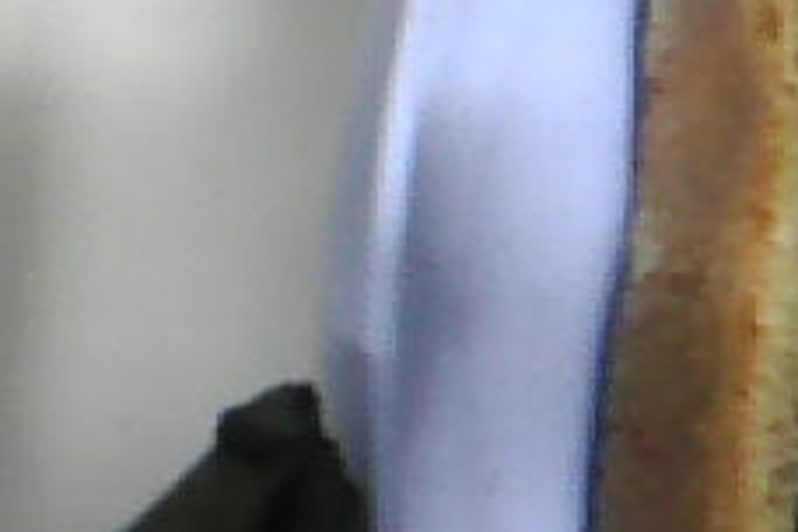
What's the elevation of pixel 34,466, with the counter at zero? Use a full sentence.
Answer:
Measured up from the counter, pixel 34,466 is at 0.0 centimeters.
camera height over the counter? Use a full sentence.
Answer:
The lens's height over the counter is 16.4 centimeters.
